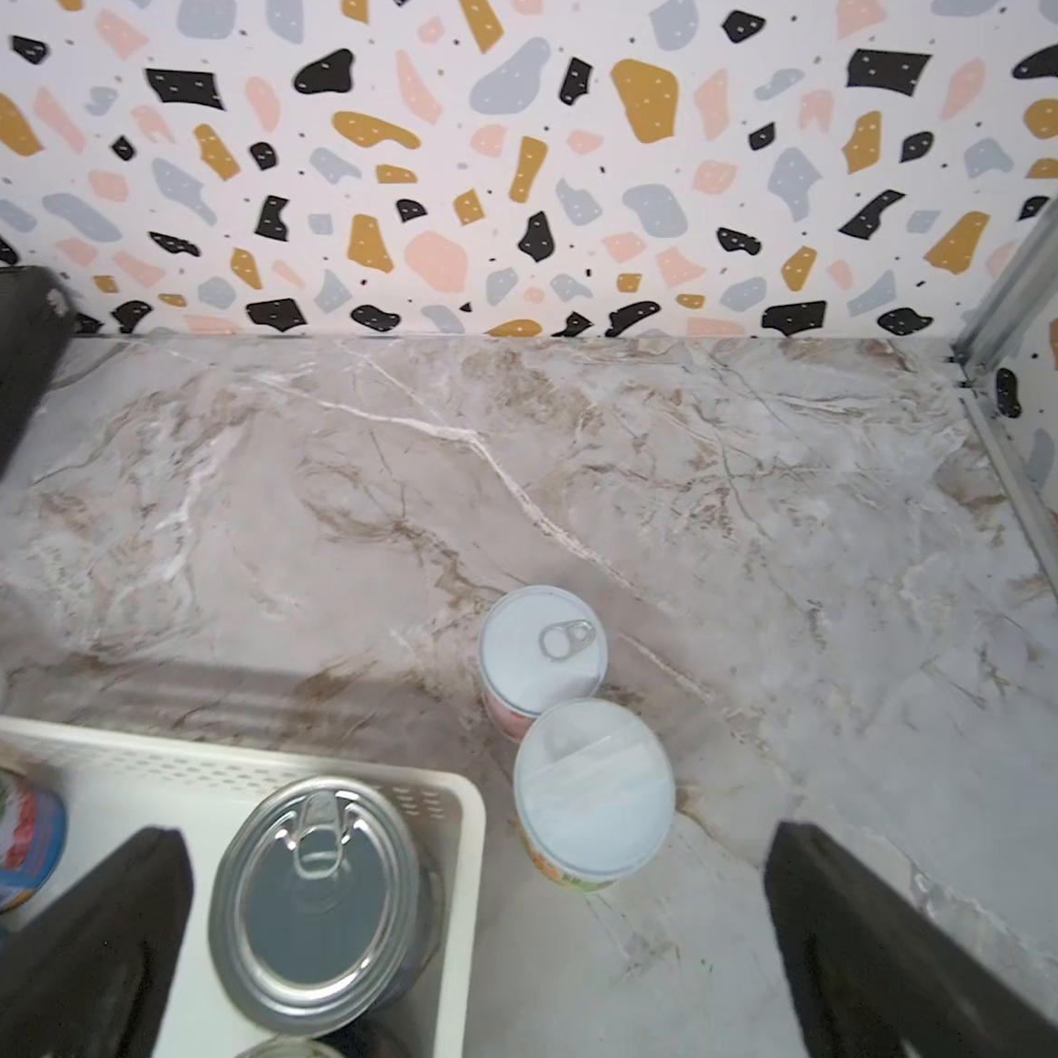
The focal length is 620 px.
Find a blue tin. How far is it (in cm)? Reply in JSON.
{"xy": [318, 897], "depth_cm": 25.3}
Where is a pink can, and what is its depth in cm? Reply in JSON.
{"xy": [545, 653], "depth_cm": 35.5}
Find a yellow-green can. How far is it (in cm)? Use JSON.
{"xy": [594, 798], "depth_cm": 28.9}
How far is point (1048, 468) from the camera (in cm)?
51.5
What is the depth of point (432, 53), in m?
0.436
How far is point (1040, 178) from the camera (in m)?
0.471
